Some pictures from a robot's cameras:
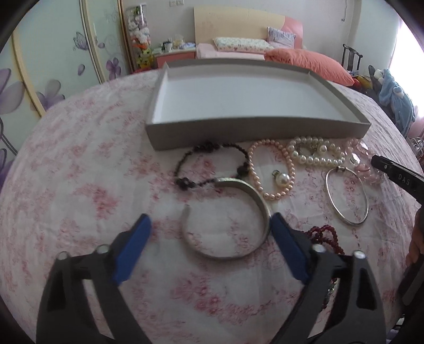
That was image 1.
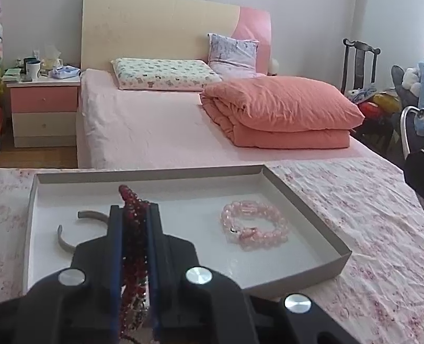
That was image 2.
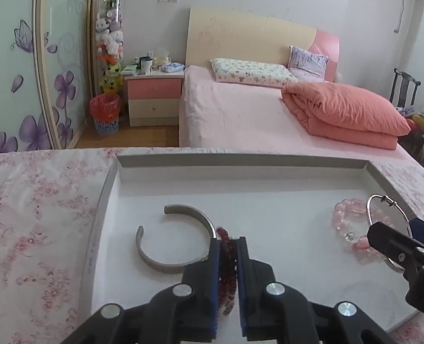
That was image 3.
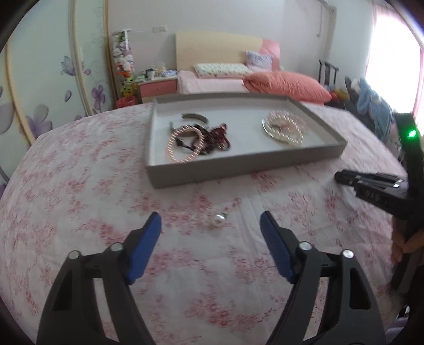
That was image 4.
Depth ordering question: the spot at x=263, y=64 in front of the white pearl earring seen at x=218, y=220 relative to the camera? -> no
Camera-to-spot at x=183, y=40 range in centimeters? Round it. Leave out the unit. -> 149
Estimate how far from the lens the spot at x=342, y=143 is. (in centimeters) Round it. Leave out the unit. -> 21
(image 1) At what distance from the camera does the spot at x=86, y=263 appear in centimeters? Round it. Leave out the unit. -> 5
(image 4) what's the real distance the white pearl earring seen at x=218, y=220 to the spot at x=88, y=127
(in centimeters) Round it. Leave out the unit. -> 35
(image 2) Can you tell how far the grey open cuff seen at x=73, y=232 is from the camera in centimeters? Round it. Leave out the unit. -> 32
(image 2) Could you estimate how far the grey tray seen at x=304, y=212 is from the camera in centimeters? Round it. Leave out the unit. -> 40
